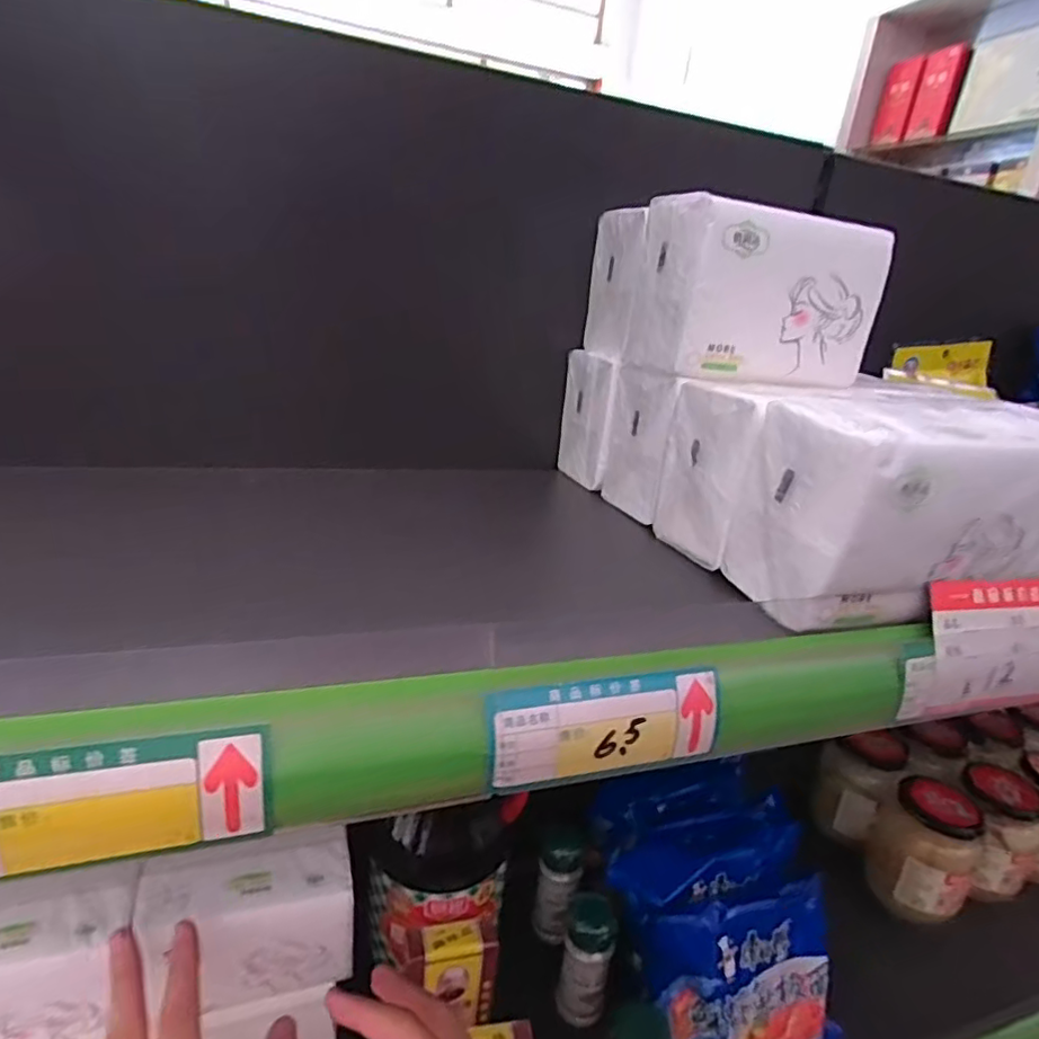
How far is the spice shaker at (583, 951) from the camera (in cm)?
47.7
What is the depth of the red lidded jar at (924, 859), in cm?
60.2
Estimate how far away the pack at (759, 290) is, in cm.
36.6
